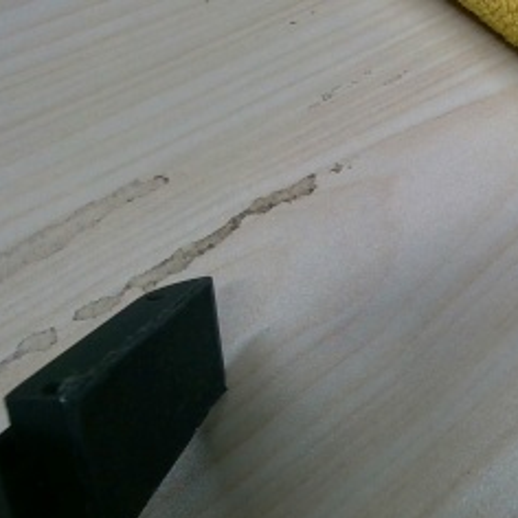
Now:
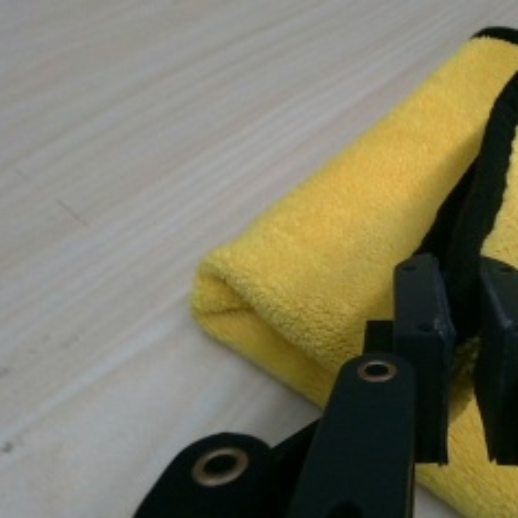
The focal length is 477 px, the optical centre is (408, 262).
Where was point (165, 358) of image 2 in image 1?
[503, 112]
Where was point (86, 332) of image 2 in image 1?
[410, 72]
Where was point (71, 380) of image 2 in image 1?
[398, 116]
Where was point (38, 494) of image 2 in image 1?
[373, 221]
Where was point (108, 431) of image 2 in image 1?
[445, 173]
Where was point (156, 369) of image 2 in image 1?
[494, 121]
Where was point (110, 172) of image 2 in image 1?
out of view
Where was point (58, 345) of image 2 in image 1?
[380, 80]
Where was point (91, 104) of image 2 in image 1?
out of view
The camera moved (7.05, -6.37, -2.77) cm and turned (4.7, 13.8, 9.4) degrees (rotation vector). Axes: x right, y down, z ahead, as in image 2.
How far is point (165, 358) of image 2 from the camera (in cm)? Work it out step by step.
In image 1: (503, 112)
Lens distortion: small
Without the rotation = (503, 112) rotated by (-4.7, -13.8, -9.4) degrees = (365, 152)
Shift in y = 152 − 358 = -206 px
Pixels from centre = 152 − 262 = -110 px
Depth = (focal length × move down − pixels from centre × move ahead) / shift = (477 × (-6.37) − (-110) × (-2.77)) / (-206) = (-3038.49 − 304.7) / (-206) = -3343.19 / (-206) = 16.2 cm
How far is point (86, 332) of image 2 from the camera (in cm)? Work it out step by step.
In image 1: (410, 72)
Lens distortion: small
Without the rotation = (410, 72) rotated by (-4.7, -13.8, -9.4) degrees = (266, 122)
Shift in y = 122 − 332 = -210 px
Pixels from centre = 122 − 262 = -140 px
Depth = (focal length × move down − pixels from centre × move ahead) / shift = (477 × (-6.37) − (-140) × (-2.77)) / (-210) = (-3038.49 − 387.8) / (-210) = -3426.29 / (-210) = 16.3 cm
